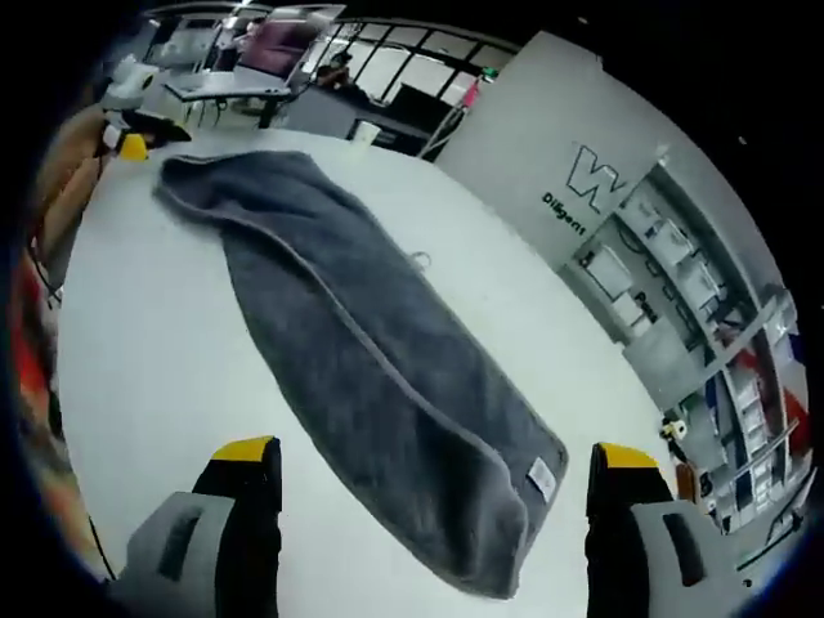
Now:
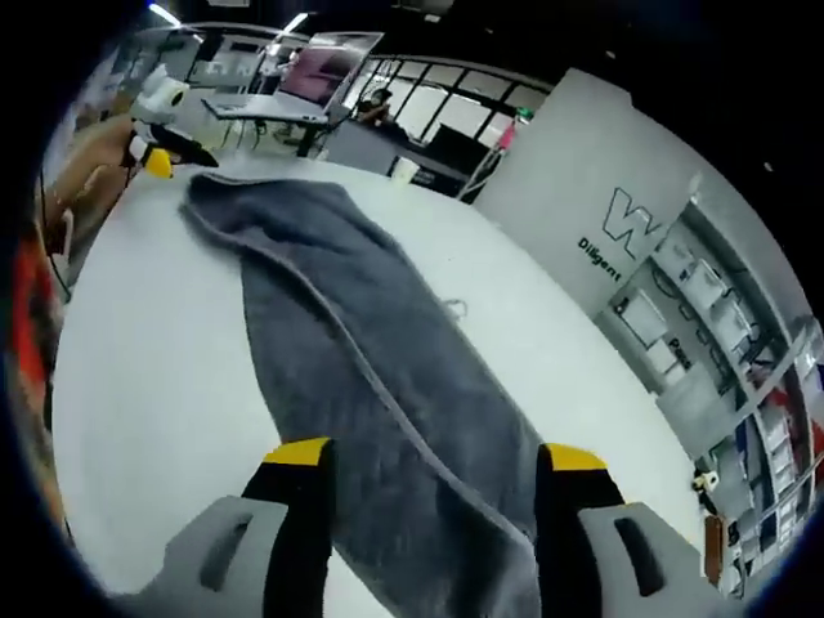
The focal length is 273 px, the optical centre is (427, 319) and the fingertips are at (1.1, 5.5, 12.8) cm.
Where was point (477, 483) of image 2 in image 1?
[451, 410]
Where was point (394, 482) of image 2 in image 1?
[380, 411]
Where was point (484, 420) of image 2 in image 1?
[454, 358]
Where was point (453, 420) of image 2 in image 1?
[426, 358]
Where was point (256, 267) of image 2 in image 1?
[236, 237]
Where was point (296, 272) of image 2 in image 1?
[275, 237]
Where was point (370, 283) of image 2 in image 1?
[341, 243]
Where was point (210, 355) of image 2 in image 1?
[205, 321]
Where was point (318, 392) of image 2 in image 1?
[307, 341]
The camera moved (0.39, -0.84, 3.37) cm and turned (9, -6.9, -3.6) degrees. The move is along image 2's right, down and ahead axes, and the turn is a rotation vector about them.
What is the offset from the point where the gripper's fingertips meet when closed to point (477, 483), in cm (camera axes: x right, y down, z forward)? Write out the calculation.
Same point in image 1: (451, 410)
Lens distortion: too large to triangulate
Depth by eye ≈ 20.2 cm
Right of the camera ≈ 4.3 cm
Down from the camera ≈ 14.1 cm
From the fingertips = (right, down, depth) - fingertips = (4.3, 14.1, 20.2) - (1.1, 5.5, 12.8) = (3.2, 8.6, 7.4) cm
Between the fingers? no
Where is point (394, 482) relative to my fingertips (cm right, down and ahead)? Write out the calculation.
Same point in image 1: (380, 411)
Lens distortion: too large to triangulate
Depth by eye ≈ 16.9 cm
Right of the camera ≈ -2.3 cm
Down from the camera ≈ 11.6 cm
From the fingertips = (right, down, depth) - fingertips = (-2.3, 11.6, 16.9) - (1.1, 5.5, 12.8) = (-3.4, 6.1, 4.1) cm
Between the fingers? no
